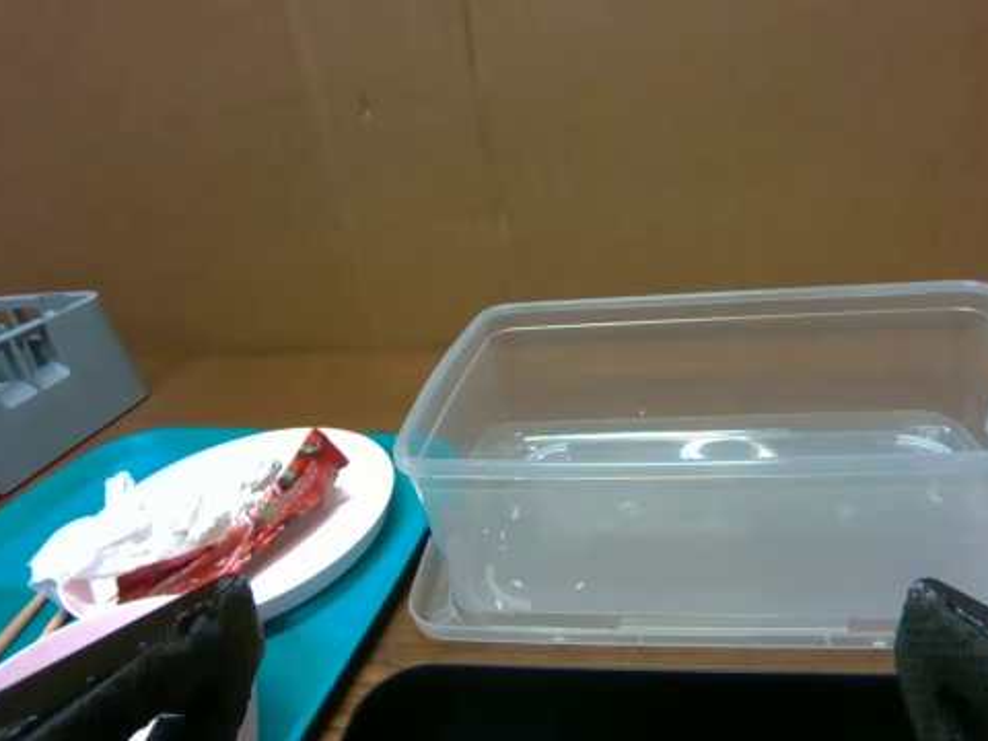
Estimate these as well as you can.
Q: Does the gripper move toward the teal tray at (318, 630) when it travels right?
A: no
Q: With respect to the chopstick at (19, 620), is the white plate at (326, 538) on the right or the left as seen in the photo?
A: right
Q: In which vertical direction within the image would the gripper move away from the chopstick at (19, 620)?
A: up
